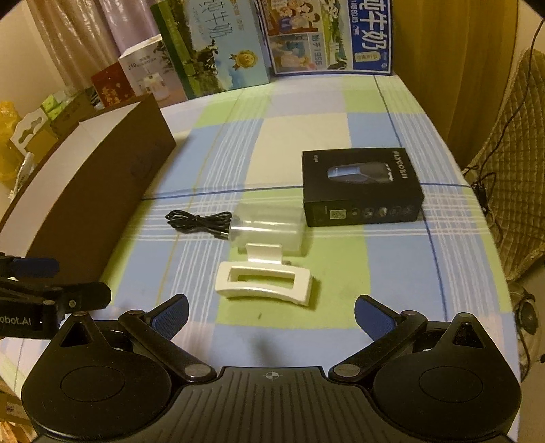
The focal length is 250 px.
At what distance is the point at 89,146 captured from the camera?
441 millimetres

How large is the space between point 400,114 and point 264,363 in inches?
16.73

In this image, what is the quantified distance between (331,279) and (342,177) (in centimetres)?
10.3

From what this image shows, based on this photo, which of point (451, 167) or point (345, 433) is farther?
point (451, 167)

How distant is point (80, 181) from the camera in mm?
243

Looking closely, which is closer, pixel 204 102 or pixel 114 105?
pixel 114 105

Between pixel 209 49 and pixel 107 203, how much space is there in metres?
0.38

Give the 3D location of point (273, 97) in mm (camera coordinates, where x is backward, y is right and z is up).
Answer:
(-457, 0, 276)

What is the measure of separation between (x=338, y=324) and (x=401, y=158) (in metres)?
0.19

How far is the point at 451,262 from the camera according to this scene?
8.57 inches

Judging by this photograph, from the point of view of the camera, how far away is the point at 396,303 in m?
0.21

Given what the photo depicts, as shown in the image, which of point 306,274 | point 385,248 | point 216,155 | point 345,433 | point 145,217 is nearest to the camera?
point 345,433

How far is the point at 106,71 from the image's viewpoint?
1.443ft

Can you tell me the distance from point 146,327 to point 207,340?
0.534 feet

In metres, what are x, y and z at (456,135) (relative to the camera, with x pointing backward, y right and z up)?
(-0.649, 0.621, 0.338)

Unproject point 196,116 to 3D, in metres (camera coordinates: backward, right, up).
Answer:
(-0.474, -0.160, 0.248)

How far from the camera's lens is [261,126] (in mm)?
403

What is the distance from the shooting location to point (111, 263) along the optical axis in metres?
0.30

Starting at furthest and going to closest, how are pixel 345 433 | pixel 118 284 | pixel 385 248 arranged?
pixel 118 284
pixel 385 248
pixel 345 433

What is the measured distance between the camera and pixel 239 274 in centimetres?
23.7

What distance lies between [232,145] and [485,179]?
72.4 cm

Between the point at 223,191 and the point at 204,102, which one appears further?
the point at 204,102

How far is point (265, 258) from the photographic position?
23.1 cm
